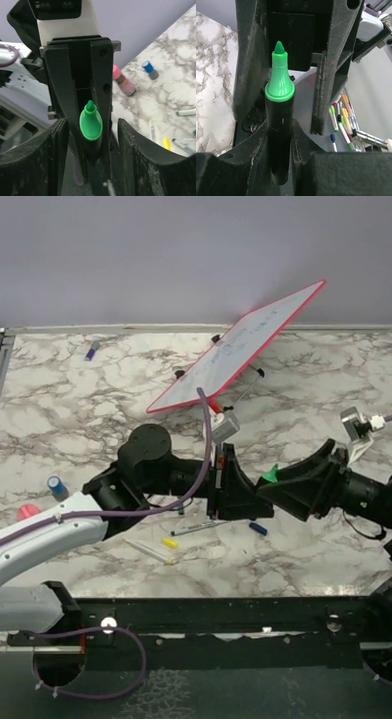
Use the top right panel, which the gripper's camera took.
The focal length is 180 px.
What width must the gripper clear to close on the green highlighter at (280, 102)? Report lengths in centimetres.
1.4 cm.

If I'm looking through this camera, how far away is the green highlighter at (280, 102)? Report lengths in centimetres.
9.1 cm.

